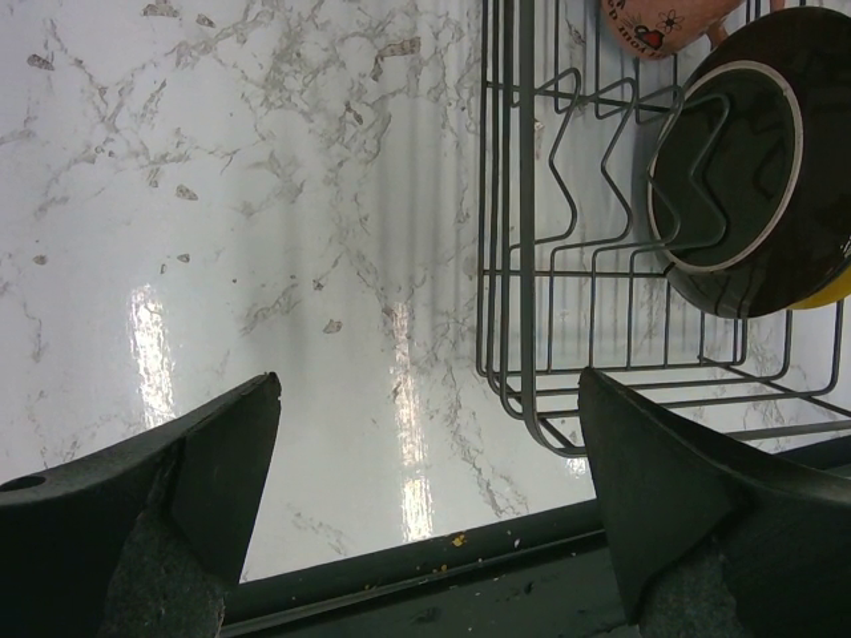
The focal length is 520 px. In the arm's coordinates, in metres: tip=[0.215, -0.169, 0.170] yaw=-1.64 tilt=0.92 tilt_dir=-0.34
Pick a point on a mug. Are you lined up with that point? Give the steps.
Mug: pixel (652, 27)
Spot straight below the gripper: (337, 351)
Error right in the image: about 0.174 m
Error up in the image: about 0.189 m
Image right, in the arm's axes = (cos(yaw), sin(yaw)) = (cos(-1.64), sin(-1.64)) = (-0.069, -0.998)
Image up, in the arm's axes = (-sin(yaw), cos(yaw)) = (0.998, -0.069)
Move = error right * image right + error up * image up = 0.174 * (-0.069, -0.998) + 0.189 * (0.998, -0.069) = (0.177, -0.187) m
New position = tip + move = (0.215, -0.169) + (0.177, -0.187) = (0.392, -0.356) m
Distance to move = sqrt(0.177^2 + (-0.187)^2) = 0.257 m
Lined up (within 0.02 m)? 0.257 >= 0.02, so no
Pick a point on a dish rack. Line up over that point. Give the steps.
Dish rack: pixel (577, 295)
Spot straight below the gripper: (337, 351)
Error right in the image: about 0.158 m
Error up in the image: about 0.033 m
Image right, in the arm's axes = (cos(yaw), sin(yaw)) = (cos(-1.64), sin(-1.64)) = (-0.069, -0.998)
Image up, in the arm's axes = (-sin(yaw), cos(yaw)) = (0.998, -0.069)
Move = error right * image right + error up * image up = 0.158 * (-0.069, -0.998) + 0.033 * (0.998, -0.069) = (0.022, -0.160) m
New position = tip + move = (0.215, -0.169) + (0.022, -0.160) = (0.237, -0.329) m
Distance to move = sqrt(0.022^2 + (-0.160)^2) = 0.162 m
Lined up before moving (within 0.02 m)? 0.162 >= 0.02, so no
